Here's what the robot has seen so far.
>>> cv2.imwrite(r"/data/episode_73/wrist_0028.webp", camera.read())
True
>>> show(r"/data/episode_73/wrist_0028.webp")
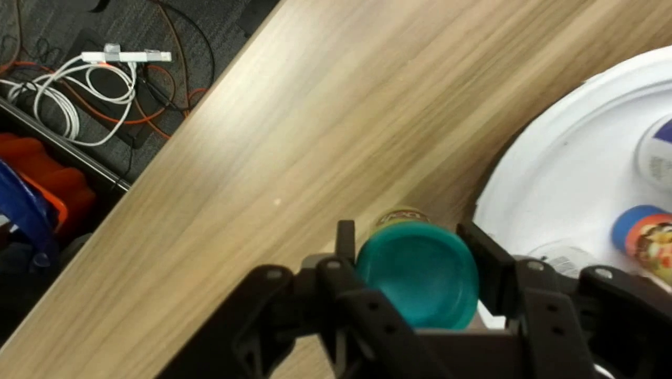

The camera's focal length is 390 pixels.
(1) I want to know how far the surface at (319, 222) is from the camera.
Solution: 24.9 cm
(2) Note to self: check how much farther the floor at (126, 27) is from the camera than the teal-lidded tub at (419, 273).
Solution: 108.3 cm
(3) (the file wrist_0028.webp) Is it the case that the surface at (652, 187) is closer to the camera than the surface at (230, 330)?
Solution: no
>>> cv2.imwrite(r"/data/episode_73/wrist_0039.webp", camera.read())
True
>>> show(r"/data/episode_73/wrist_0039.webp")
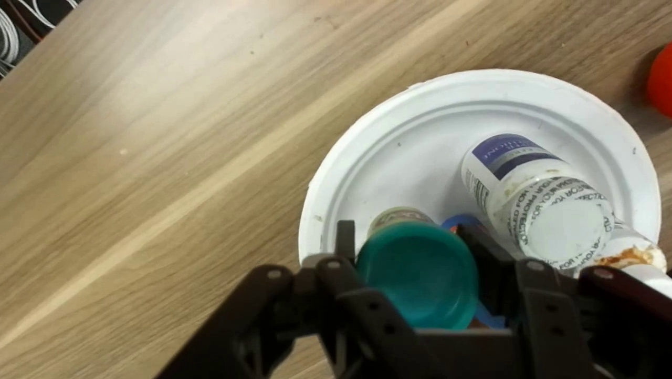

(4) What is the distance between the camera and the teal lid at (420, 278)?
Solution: 15.4 cm
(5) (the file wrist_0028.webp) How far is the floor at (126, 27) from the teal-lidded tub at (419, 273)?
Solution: 141.3 cm
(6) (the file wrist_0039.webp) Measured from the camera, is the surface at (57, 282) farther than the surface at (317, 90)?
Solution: yes
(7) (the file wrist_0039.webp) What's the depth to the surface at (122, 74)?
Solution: 22.9 cm
